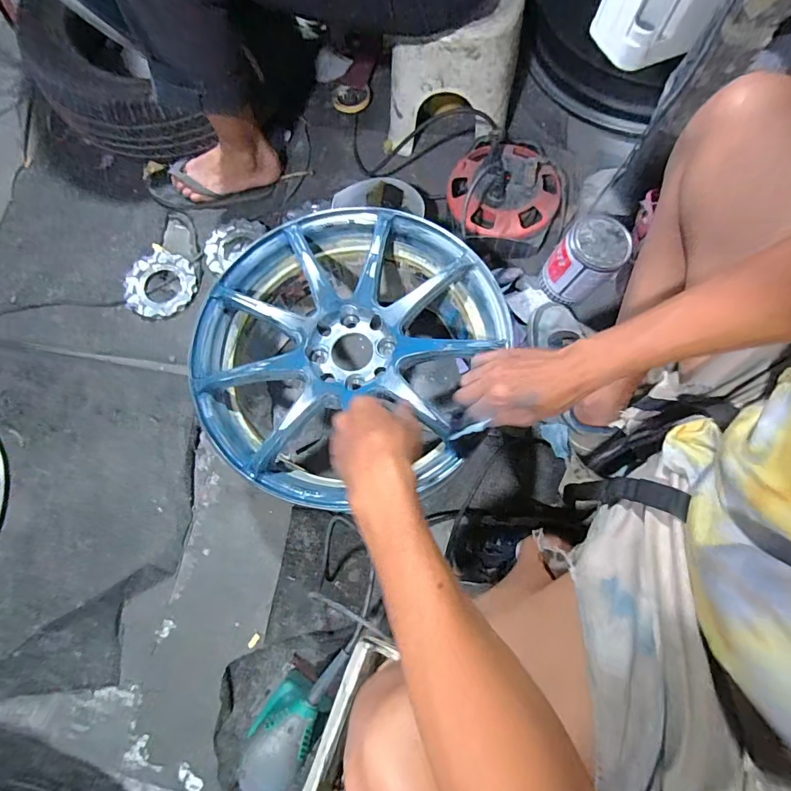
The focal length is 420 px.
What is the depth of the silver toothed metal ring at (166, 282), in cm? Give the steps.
Opposite edges: (123, 282), (199, 282)
Real size ≈ 14.7 cm
Size in pixels = 199 - 123 = 76 px
Distance from the camera = focal length * real size / size in pixels = 420 * 14.7 / 76 = 81.2 cm
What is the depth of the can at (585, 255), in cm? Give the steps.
Opposite edges: (618, 221), (553, 300)
Real size ≈ 17.8 cm
Size in pixels = sqrt((618 - 553)^2 + (300 - 221)^2) = 102 px
Distance from the camera = focal length * real size / size in pixels = 420 * 17.8 / 102 = 73.3 cm
